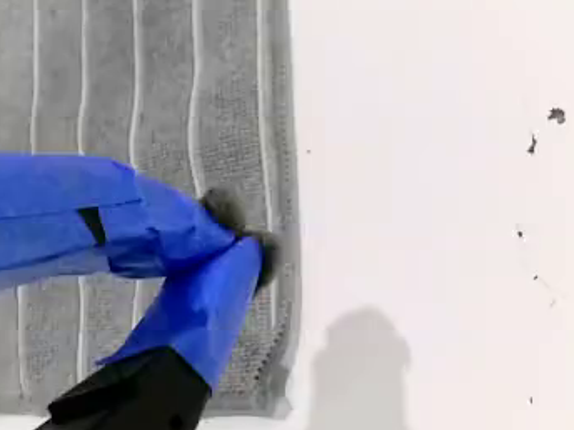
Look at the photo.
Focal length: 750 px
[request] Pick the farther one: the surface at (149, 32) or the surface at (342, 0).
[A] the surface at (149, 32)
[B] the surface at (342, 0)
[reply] [A] the surface at (149, 32)
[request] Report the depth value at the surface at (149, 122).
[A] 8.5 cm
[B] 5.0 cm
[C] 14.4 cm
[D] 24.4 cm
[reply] [D] 24.4 cm
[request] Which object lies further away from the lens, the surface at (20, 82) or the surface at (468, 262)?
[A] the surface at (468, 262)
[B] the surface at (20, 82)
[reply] [B] the surface at (20, 82)
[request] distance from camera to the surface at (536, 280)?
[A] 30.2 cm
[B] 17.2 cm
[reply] [B] 17.2 cm
